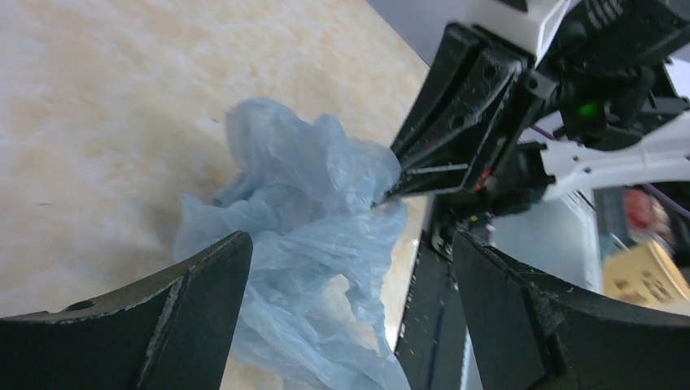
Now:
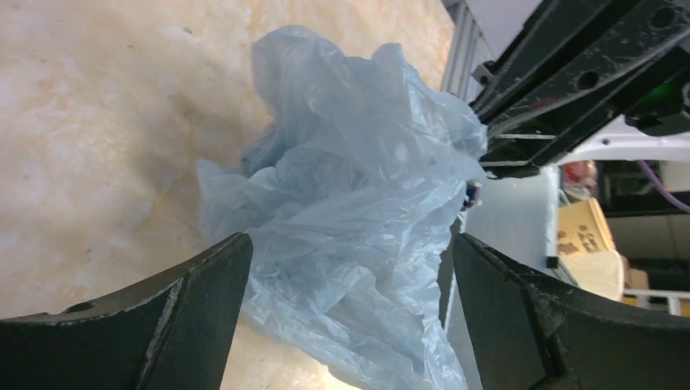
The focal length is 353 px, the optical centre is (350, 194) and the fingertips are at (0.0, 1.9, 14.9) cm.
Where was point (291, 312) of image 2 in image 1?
[273, 314]
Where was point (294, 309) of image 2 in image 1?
[275, 312]
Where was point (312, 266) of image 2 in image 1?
[288, 281]
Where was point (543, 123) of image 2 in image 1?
[454, 156]
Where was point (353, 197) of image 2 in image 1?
[316, 224]
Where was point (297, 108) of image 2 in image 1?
[262, 156]
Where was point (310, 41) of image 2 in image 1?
[272, 107]
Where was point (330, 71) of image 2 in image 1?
[285, 129]
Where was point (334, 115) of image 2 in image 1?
[290, 159]
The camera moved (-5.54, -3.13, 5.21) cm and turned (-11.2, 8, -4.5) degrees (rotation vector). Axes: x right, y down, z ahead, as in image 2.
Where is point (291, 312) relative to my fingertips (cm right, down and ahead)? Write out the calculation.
Same point in image 1: (273, 314)
Lens distortion: small
Corrected for the turn = (273, 314) rotated by (11.2, -8, 4.5) degrees = (217, 236)
Shift in y = 236 - 312 = -76 px
Pixels from centre = 236 - 194 = 42 px
Depth = (focal length * move down - pixels from centre * move ahead) / shift = (353 * (-3.13) - 42 * 5.21) / (-76) = (-1104.89 - 218.82) / (-76) = -1323.71 / (-76) = 17.4 cm
Right of the camera = (x - centre x) * depth / focal length = (291 - 350) * 17.4 / 353 = -2.9 cm
Down from the camera = (y - centre y) * depth / focal length = (312 - 194) * 17.4 / 353 = 5.8 cm
Offset = (right, down, depth) - fingertips = (-2.9, 5.8, 17.4) - (0.0, 1.9, 14.9) = (-2.9, 3.9, 2.5) cm
Would closing now pinch that exact spot? no
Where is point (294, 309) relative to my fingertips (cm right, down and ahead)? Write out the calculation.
Same point in image 1: (275, 312)
Lens distortion: small
Corrected for the turn = (275, 312) rotated by (11.2, -8, 4.5) degrees = (220, 234)
Shift in y = 234 - 309 = -75 px
Pixels from centre = 234 - 194 = 40 px
Depth = (focal length * move down - pixels from centre * move ahead) / shift = (353 * (-3.13) - 40 * 5.21) / (-75) = (-1104.89 - 208.4) / (-75) = -1313.29 / (-75) = 17.5 cm
Right of the camera = (x - centre x) * depth / focal length = (294 - 350) * 17.5 / 353 = -2.8 cm
Down from the camera = (y - centre y) * depth / focal length = (309 - 194) * 17.5 / 353 = 5.7 cm
Offset = (right, down, depth) - fingertips = (-2.8, 5.7, 17.5) - (0.0, 1.9, 14.9) = (-2.8, 3.8, 2.6) cm
Would closing now pinch that exact spot? no
